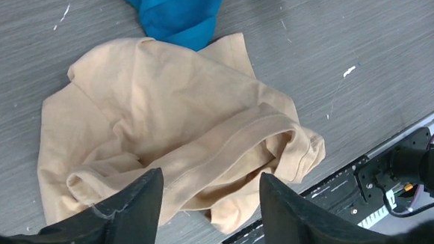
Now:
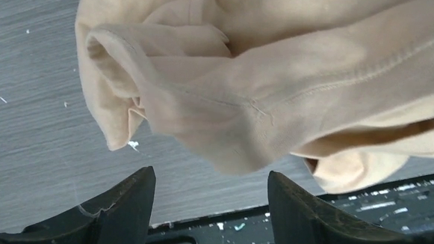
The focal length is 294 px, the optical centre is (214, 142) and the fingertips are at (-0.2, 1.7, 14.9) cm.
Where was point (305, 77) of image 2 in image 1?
[182, 168]
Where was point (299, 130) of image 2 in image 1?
[186, 193]
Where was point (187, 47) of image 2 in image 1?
[119, 168]
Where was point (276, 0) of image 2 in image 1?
[159, 134]
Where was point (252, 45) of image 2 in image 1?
[153, 158]
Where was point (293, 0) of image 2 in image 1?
[168, 132]
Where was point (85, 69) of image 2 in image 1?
[47, 197]
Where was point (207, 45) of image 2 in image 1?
[128, 164]
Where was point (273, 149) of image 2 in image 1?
[175, 205]
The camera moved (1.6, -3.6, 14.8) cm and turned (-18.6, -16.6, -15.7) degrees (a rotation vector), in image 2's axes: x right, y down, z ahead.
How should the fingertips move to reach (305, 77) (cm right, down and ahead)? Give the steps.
Same point in image 1: (182, 168)
Lens distortion: small
Without the rotation = (182, 168) rotated by (18.6, 16.6, 15.7) degrees = (275, 73)
Parallax in x = 275 - 305 = -30 px
Pixels from centre = 275 - 214 = 61 px
Depth = (focal length * move right - pixels from centre * move ahead) / parallax = (294 * 1.6 - 61 * 14.8) / (-30) = (470.4 - 902.8) / (-30) = -432.4 / (-30) = 14.4 cm
Right of the camera = (x - centre x) * depth / focal length = (305 - 214) * 14.4 / 294 = 4.5 cm
Down from the camera = (y - centre y) * depth / focal length = (77 - 142) * 14.4 / 294 = -3.2 cm
From the fingertips = (right, down, depth) - fingertips = (4.5, -3.2, 14.4) - (-0.2, 1.7, 14.9) = (4.7, -4.9, -0.5) cm
Would closing now pinch that exact spot? no
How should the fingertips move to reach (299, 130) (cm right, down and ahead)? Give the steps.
Same point in image 1: (186, 193)
Lens distortion: small
Without the rotation = (186, 193) rotated by (18.6, 16.6, 15.7) degrees = (272, 100)
Parallax in y = 100 - 130 = -30 px
Pixels from centre = 100 - 142 = -42 px
Depth = (focal length * move down - pixels from centre * move ahead) / parallax = (294 * (-3.6) - (-42) * 14.8) / (-30) = (-1058.4 - (-621.6)) / (-30) = -436.8 / (-30) = 14.6 cm
Right of the camera = (x - centre x) * depth / focal length = (299 - 214) * 14.6 / 294 = 4.2 cm
Down from the camera = (y - centre y) * depth / focal length = (130 - 142) * 14.6 / 294 = -0.6 cm
From the fingertips = (right, down, depth) - fingertips = (4.2, -0.6, 14.6) - (-0.2, 1.7, 14.9) = (4.4, -2.3, -0.3) cm
Would closing now pinch that exact spot? no
